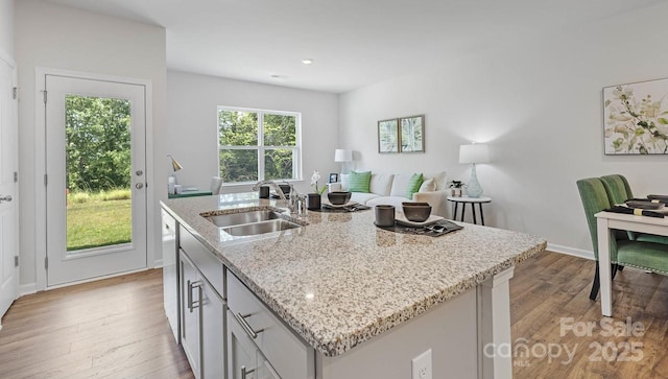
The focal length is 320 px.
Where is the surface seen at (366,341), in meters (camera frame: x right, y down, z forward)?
(0.07, 0.32, 0.66)

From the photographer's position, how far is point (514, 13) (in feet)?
10.1

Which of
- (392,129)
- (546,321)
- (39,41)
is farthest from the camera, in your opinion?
(392,129)

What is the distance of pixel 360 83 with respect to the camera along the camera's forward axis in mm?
5805

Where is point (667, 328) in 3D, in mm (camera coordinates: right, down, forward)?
(2113, 880, 2000)

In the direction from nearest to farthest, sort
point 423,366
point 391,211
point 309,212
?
point 423,366 → point 391,211 → point 309,212

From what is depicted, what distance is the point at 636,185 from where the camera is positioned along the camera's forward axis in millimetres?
3117

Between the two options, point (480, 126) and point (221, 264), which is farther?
point (480, 126)

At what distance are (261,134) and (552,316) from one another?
198 inches

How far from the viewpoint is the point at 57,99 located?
2.92m

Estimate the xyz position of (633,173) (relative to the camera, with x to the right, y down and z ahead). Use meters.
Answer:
(2.96, -0.16, 3.13)

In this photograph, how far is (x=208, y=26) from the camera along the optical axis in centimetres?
332

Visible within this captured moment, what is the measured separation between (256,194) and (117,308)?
139 centimetres

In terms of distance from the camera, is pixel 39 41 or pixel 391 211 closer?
pixel 391 211

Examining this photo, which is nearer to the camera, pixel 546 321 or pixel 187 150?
pixel 546 321

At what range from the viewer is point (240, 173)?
5656mm

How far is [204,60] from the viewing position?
14.3ft

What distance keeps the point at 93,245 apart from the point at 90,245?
2cm

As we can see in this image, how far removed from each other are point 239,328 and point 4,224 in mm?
2694

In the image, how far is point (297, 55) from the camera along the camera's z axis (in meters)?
4.25

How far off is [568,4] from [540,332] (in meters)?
2.92

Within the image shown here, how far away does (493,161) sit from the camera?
425cm

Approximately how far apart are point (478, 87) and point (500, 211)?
1.72m
